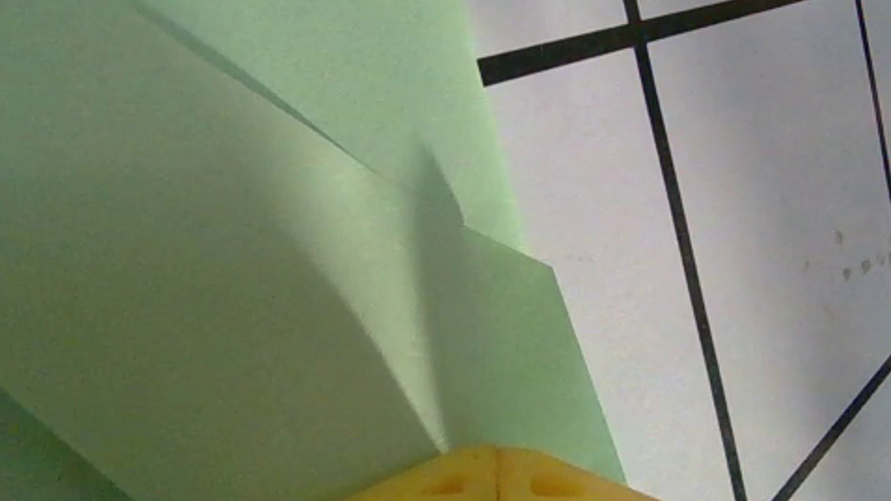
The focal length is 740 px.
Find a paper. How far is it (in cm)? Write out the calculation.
Location: (179, 278)
Opposite edges: (78, 452), (280, 108)
Span in pixels = √((280 − 78)² + (452 − 108)²) = 399 px
Physical span ≈ 3.8 cm
Depth = focal length × physical span / span in pixels = 740 × 3.8 / 399 = 7.0 cm
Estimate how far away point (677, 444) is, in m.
0.130
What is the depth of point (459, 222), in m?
0.096
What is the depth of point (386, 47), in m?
0.092
